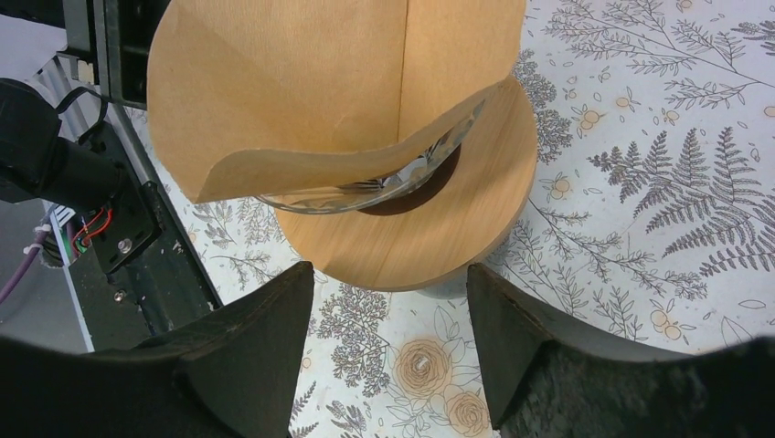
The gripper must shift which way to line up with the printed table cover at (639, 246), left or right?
right
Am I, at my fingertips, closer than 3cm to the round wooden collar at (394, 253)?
yes
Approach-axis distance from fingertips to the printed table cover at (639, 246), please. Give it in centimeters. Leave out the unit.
7.2
